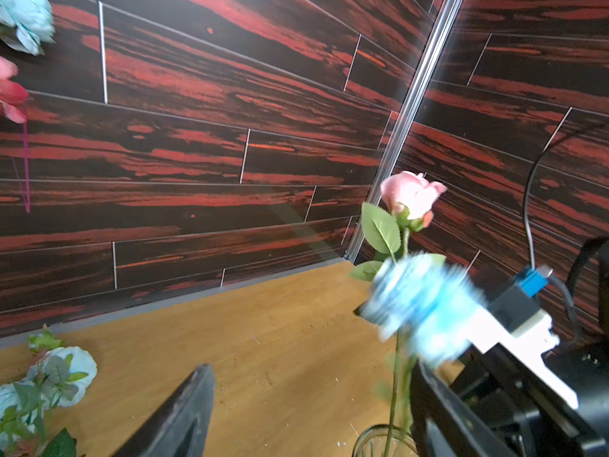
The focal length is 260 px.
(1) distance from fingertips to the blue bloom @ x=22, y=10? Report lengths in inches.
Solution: 15.5 in in a straight line.
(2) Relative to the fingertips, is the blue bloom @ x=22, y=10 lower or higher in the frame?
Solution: The blue bloom @ x=22, y=10 is higher in the frame.
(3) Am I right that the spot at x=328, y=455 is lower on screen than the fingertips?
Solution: Yes.
